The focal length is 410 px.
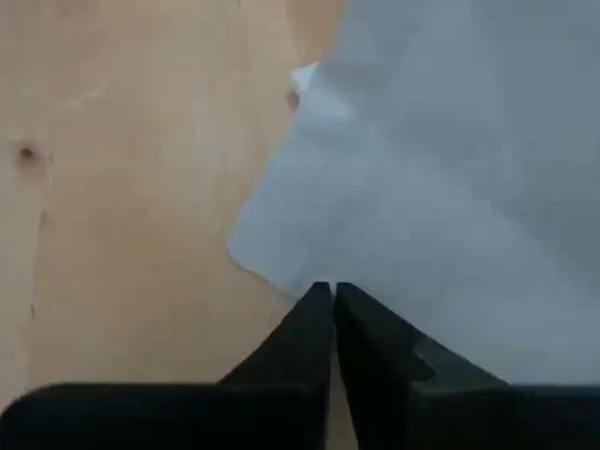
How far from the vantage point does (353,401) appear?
86mm

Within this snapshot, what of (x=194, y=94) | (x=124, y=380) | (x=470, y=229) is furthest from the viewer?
(x=194, y=94)

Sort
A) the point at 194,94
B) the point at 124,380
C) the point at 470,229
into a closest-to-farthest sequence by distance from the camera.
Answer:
1. the point at 124,380
2. the point at 470,229
3. the point at 194,94

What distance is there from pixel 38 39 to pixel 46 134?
0.044 meters

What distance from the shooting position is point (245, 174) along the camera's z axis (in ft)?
0.419

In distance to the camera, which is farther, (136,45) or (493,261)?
(136,45)

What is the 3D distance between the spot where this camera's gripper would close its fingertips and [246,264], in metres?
0.025

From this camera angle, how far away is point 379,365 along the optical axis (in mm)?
68

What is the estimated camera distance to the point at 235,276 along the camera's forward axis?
11.2cm

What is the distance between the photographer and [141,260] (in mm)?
109

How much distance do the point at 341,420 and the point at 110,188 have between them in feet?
0.297

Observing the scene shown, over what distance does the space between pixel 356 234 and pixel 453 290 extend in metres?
0.031

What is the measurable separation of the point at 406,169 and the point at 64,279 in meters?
0.099

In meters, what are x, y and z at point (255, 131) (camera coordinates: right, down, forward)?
(-0.015, -0.032, 0.137)

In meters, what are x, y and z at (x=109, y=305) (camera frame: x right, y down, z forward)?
(-0.049, 0.021, 0.102)

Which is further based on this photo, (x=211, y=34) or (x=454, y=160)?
(x=211, y=34)

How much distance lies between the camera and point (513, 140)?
117 millimetres

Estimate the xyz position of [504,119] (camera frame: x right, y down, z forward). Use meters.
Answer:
(0.059, -0.031, 0.118)

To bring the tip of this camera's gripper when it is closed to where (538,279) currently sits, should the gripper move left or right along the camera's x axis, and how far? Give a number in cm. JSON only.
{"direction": "right", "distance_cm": 5.8}

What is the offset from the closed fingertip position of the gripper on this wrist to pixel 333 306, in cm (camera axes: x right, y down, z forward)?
(-0.1, -0.1, -1.8)

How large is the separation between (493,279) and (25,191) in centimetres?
13.5

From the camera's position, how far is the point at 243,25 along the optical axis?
6.38 inches

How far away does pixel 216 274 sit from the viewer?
111mm

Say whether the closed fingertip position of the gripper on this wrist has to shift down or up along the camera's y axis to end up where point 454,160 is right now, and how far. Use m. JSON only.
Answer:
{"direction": "up", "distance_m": 0.038}

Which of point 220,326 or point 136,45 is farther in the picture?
point 136,45

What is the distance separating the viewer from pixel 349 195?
0.394 feet

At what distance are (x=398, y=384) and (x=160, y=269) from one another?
7.3 cm
